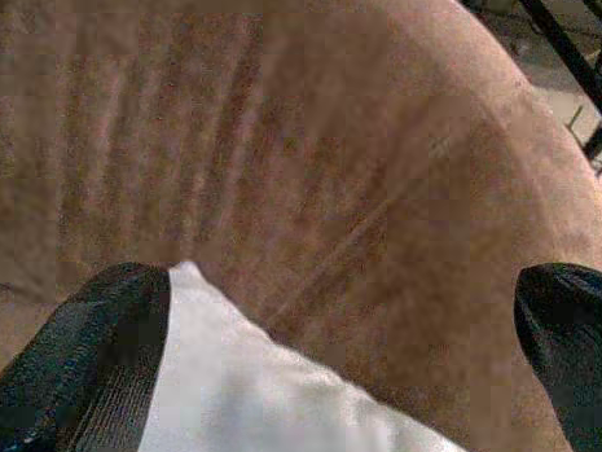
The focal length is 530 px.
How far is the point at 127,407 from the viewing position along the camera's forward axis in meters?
0.077

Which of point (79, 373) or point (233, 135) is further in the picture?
point (233, 135)

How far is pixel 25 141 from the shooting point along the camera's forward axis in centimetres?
41.4

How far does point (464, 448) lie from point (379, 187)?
0.182m

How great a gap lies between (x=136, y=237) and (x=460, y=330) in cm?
27.3

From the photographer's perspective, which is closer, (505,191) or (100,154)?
(505,191)

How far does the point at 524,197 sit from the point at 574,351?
28.6 centimetres

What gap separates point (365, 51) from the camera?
37.4cm

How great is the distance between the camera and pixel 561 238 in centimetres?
33.5

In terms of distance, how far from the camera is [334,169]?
38.7 centimetres

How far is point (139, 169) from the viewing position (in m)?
0.419

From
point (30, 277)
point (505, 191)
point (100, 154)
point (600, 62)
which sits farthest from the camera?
point (600, 62)

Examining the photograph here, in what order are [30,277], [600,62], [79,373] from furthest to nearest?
[600,62] → [30,277] → [79,373]

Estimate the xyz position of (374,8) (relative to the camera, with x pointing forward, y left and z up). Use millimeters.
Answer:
(377, -54, 157)

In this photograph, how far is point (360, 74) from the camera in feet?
1.229

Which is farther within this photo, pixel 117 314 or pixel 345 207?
pixel 345 207

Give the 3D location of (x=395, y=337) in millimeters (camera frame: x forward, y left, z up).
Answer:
(363, -67, -78)

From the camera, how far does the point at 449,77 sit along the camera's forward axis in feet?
1.212

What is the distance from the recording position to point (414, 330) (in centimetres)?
35.4

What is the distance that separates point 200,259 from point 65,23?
0.206 metres

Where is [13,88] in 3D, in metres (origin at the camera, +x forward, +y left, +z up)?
(0.397, 0.219, 0.104)

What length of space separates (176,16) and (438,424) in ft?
1.110

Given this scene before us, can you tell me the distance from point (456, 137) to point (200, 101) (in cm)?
19.1
